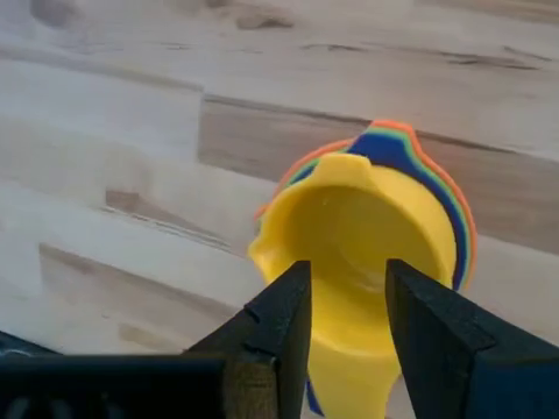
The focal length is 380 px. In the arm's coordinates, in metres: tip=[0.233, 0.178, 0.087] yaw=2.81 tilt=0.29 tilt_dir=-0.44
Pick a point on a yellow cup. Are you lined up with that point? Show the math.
Yellow cup: pixel (358, 217)
Where the gripper would land: (376, 220)
Error right in the image ≈ -0.007 m
Error up in the image ≈ 0.000 m
Image right, in the arm's axes = (cos(yaw), sin(yaw)) = (cos(2.81), sin(2.81)) = (-0.946, 0.326)
Image up, in the arm's axes = (-sin(yaw), cos(yaw)) = (-0.326, -0.946)
Move = error right × image right + error up × image up = -0.007 × (-0.946, 0.326) + 0.000 × (-0.326, -0.946) = (0.007, -0.002) m
Target = tip + move = (0.233, 0.178) + (0.007, -0.002) = (0.240, 0.176) m
Distance to move = √(0.007² + (-0.002)²) = 0.007 m
Lined up (within 0.02 m)? 0.007 < 0.02, so yes
